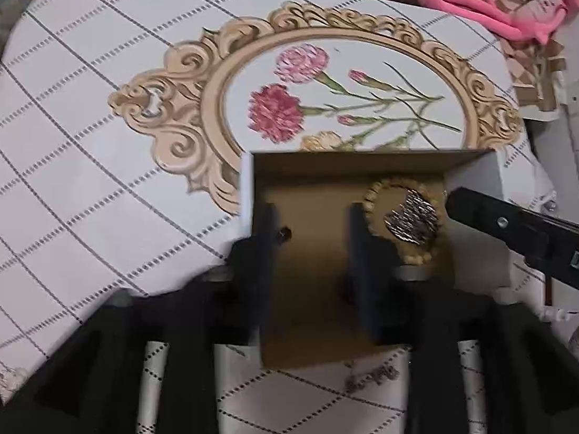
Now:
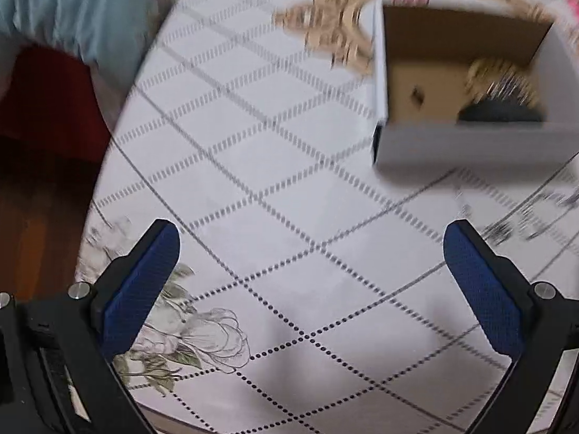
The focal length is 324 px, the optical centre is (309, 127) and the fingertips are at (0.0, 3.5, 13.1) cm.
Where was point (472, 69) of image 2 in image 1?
[370, 195]
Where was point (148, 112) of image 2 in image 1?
out of view
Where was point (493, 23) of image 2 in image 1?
[405, 155]
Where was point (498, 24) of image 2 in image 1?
[410, 155]
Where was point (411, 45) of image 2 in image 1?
[292, 172]
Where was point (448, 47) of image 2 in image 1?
[342, 170]
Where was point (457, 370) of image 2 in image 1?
out of view
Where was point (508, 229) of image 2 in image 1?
[392, 370]
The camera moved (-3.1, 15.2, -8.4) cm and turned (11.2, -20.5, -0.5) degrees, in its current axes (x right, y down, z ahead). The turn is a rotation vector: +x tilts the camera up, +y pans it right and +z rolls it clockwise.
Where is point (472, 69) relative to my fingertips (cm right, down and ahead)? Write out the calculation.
In image 1: (370, 195)
Lens distortion: large, but it has little effect on this depth
Without the rotation = (370, 195) rotated by (-11.2, 20.5, 0.5) degrees = (514, 284)
Shift in y = 284 - 69 = 215 px
Pixels from centre = 284 - 127 = 157 px
Depth = (focal length * move down - pixels from centre * move ahead) / shift = (324 * 15.2 - 157 * (-8.4)) / 215 = (4924.8 - (-1318.8)) / 215 = 6243.6 / 215 = 29.0 cm
Right of the camera ~ 16.2 cm
Down from the camera ~ -5.8 cm
From the fingertips = (right, down, depth) - fingertips = (16.2, -5.8, 29.0) - (0.0, 3.5, 13.1) = (16.2, -9.3, 15.9) cm
Between the fingers? no
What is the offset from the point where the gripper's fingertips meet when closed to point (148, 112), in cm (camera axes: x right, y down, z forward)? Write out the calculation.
In image 1: out of view, so can't triangulate
Estimated depth ~ 30.5 cm
Right of the camera ~ -16.6 cm
Down from the camera ~ -1.6 cm
From the fingertips = (right, down, depth) - fingertips = (-16.6, -1.6, 30.5) - (0.0, 3.5, 13.1) = (-16.6, -5.1, 17.4) cm
Between the fingers? no
